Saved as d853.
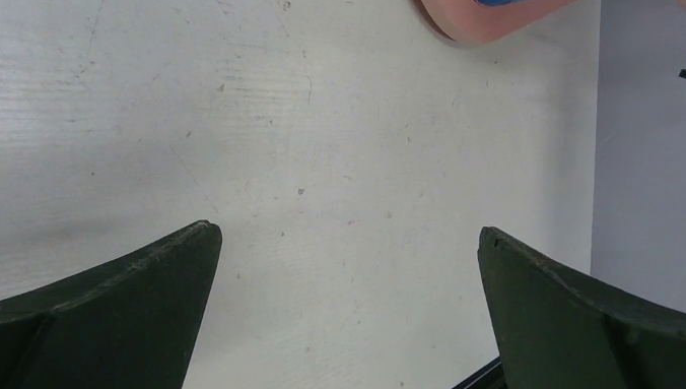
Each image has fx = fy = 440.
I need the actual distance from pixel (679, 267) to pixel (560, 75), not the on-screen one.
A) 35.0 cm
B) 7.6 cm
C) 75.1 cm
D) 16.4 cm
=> A
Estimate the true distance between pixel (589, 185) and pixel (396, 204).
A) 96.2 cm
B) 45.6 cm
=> B
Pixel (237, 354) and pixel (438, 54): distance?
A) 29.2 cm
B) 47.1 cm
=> A
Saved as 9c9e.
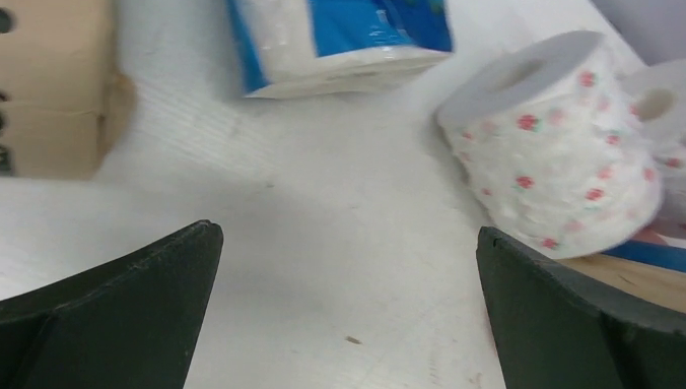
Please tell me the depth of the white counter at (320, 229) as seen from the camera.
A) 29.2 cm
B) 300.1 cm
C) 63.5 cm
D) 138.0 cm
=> A
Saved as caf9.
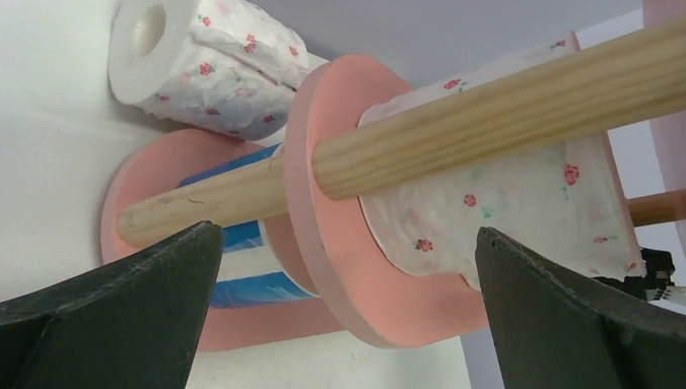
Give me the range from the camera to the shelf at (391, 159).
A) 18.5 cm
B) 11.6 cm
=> A
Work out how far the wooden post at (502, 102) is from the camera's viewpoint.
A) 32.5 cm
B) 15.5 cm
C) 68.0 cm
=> B
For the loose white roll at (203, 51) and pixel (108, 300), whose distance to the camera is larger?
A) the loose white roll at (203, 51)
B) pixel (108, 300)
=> A
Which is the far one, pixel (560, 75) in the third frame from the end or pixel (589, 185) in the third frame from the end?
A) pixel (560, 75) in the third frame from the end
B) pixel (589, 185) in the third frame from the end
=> B
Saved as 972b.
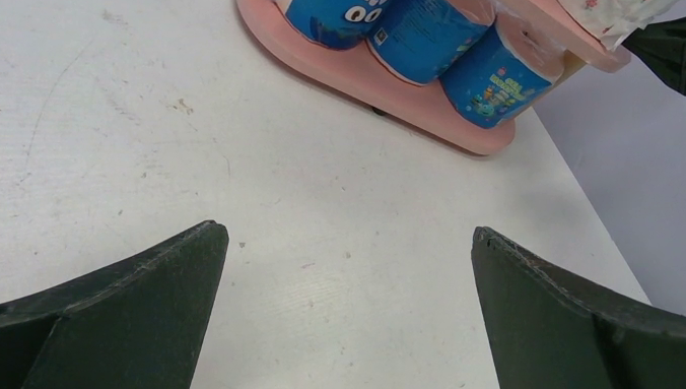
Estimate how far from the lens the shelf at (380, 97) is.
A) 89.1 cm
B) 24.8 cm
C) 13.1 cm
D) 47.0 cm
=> D
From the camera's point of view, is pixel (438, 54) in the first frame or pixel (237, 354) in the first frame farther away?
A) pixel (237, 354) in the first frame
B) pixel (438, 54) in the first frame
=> B
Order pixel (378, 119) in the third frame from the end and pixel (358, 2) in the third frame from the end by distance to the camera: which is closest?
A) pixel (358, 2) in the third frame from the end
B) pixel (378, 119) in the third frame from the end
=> A
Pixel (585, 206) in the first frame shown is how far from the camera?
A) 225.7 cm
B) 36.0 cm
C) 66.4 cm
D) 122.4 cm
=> C
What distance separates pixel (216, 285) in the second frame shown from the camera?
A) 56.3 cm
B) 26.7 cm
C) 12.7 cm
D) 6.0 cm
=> B
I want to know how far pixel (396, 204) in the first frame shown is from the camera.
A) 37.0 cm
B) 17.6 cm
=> A
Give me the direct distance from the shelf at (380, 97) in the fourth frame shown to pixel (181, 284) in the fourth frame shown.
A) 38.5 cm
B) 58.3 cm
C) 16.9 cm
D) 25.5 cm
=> A
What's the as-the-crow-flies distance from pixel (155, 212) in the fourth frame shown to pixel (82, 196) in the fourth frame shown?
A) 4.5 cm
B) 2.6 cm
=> A
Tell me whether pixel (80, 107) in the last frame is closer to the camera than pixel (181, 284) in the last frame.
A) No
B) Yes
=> A
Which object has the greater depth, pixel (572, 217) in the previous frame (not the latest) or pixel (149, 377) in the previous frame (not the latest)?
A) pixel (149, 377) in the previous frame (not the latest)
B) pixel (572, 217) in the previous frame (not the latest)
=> B
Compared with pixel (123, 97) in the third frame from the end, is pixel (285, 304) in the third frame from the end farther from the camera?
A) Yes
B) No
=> A
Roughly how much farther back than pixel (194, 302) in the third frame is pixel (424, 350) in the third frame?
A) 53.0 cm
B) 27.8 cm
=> A
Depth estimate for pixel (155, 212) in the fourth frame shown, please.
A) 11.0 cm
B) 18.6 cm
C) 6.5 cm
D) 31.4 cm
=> D
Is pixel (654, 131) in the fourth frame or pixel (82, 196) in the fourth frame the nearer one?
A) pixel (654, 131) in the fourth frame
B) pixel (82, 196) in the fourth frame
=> B
